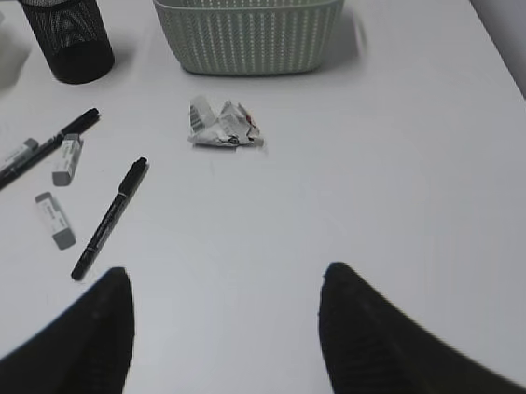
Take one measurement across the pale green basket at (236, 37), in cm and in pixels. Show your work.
Real size: about 17.2 cm
Edges: (166, 37), (330, 37)
Apparent size = 330 - 166 = 164 px
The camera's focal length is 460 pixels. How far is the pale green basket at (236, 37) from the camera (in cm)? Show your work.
Depth = focal length * real size / apparent size = 460 * 17.2 / 164 = 48.2 cm
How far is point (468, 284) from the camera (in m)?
0.345
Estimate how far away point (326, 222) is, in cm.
38.7
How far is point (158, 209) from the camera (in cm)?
40.9
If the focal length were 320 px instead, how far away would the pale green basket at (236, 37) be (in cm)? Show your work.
Depth = focal length * real size / apparent size = 320 * 17.2 / 164 = 33.6 cm
